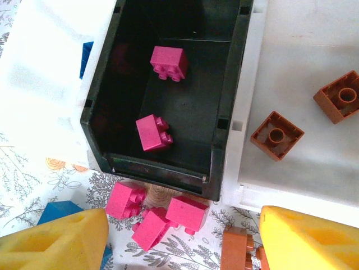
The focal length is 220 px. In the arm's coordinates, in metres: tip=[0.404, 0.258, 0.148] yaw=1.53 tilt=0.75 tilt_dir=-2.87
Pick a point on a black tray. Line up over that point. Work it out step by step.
Black tray: pixel (230, 84)
Spot straight below the gripper: (219, 204)
Gap right in the picture: about 0.023 m
Gap up in the picture: about 0.084 m
Picture right, in the arm's axes = (cos(yaw), sin(yaw)) = (cos(1.53), sin(1.53)) = (0.041, 0.999)
Picture up, in the arm's axes = (-sin(yaw), cos(yaw)) = (-0.999, 0.041)
Move = gap right * picture right + gap up * picture up = 0.023 * (0.041, 0.999) + 0.084 * (-0.999, 0.041) = (-0.083, 0.026) m
Goal = tip + move = (0.404, 0.258) + (-0.083, 0.026) = (0.321, 0.284) m
Distance to move = sqrt((-0.083)^2 + 0.026^2) = 0.087 m
Lined up before moving (within 0.02 m)? 0.087 >= 0.02, so no
